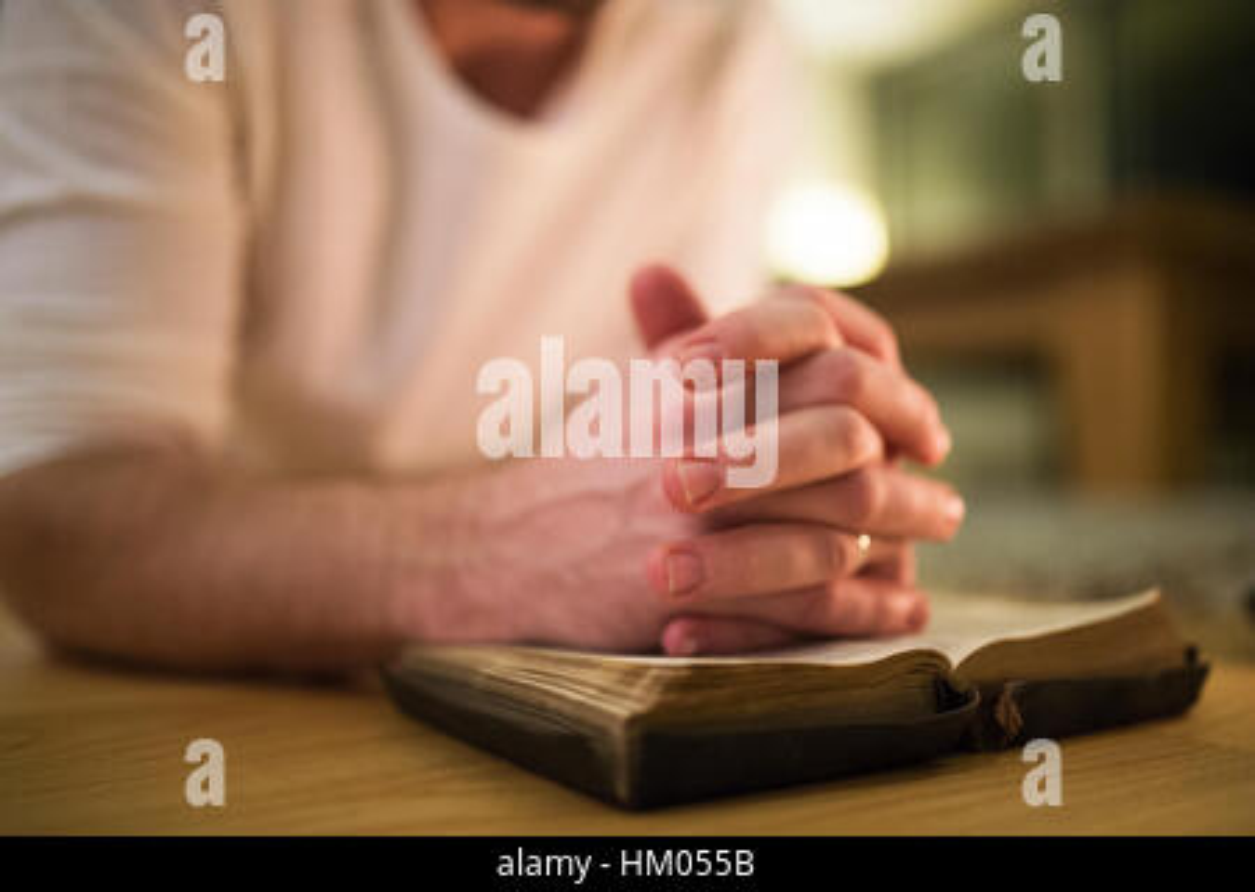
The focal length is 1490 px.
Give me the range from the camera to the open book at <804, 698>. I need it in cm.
38.4 cm
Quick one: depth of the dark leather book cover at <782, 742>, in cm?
37.8 cm
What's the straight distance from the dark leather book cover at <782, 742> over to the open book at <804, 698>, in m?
0.014 m
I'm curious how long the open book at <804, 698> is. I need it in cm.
21.0 cm
